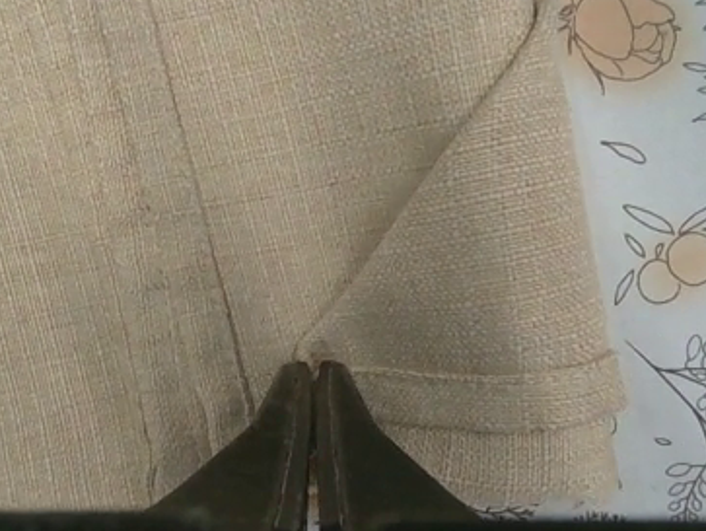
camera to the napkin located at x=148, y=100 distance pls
About 0.143 metres from the camera.
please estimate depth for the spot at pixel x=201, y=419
0.151 metres or so.
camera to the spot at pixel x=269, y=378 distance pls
The spot at pixel x=269, y=378 sits about 0.149 metres away.
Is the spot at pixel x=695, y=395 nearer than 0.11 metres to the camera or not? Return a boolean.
false
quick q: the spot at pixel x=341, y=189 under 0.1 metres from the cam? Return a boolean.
false
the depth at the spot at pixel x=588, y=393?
The depth is 0.139 metres.
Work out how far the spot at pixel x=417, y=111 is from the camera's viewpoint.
That's 0.137 metres.
